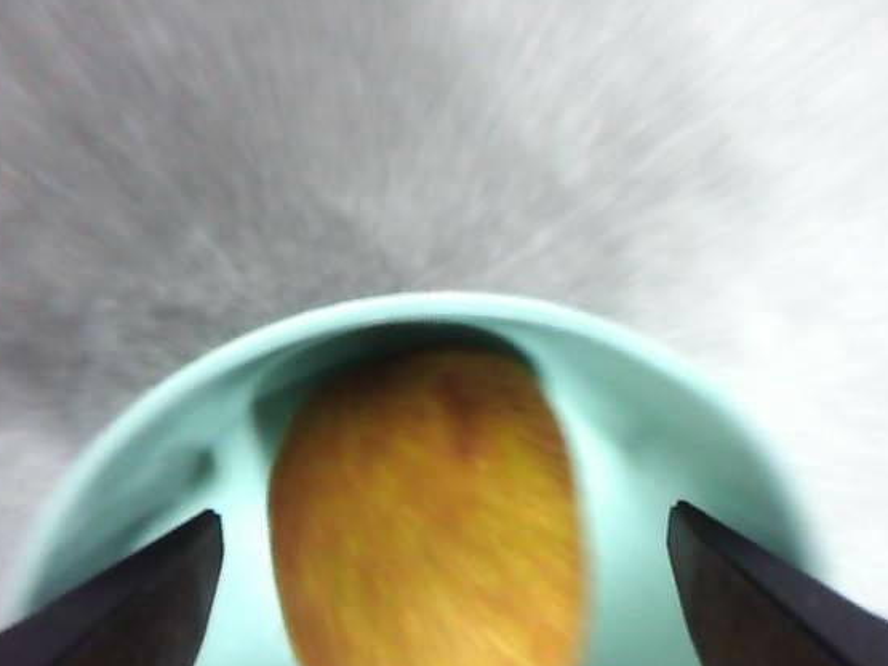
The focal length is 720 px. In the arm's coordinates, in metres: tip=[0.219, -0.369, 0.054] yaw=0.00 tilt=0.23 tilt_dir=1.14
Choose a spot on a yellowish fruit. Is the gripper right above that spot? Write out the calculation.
Yellowish fruit: pixel (429, 527)
Spot straight below the gripper: (454, 526)
Offset right in the image ≈ -0.005 m
Offset up in the image ≈ 0.003 m
Image right, in the arm's axes = (cos(yaw), sin(yaw)) = (cos(0.00), sin(0.00)) = (1.000, 0.000)
Image up, in the arm's axes = (-sin(yaw), cos(yaw)) = (0.000, 1.000)
Move = offset right × image right + offset up × image up = -0.005 × (1.000, 0.000) + 0.003 × (0.000, 1.000) = (-0.005, 0.003) m
Target = tip + move = (0.219, -0.369) + (-0.005, 0.003) = (0.214, -0.366) m
Length of the move = √((-0.005)² + 0.003²) = 0.006 m
Lined up (within 0.02 m)? 0.006 < 0.02, so yes
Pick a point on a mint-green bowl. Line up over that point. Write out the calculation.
Mint-green bowl: pixel (677, 431)
Spot straight below the gripper: (454, 526)
Offset right in the image ≈ 0.051 m
Offset up in the image ≈ 0.007 m
Image right, in the arm's axes = (cos(yaw), sin(yaw)) = (cos(0.00), sin(0.00)) = (1.000, 0.000)
Image up, in the arm's axes = (-sin(yaw), cos(yaw)) = (0.000, 1.000)
Move = offset right × image right + offset up × image up = 0.051 × (1.000, 0.000) + 0.007 × (0.000, 1.000) = (0.051, 0.007) m
Target = tip + move = (0.219, -0.369) + (0.051, 0.007) = (0.270, -0.362) m
Length of the move = √(0.051² + 0.007²) = 0.051 m
Already lined up (within 0.02 m)? 0.051 ≥ 0.02, so no
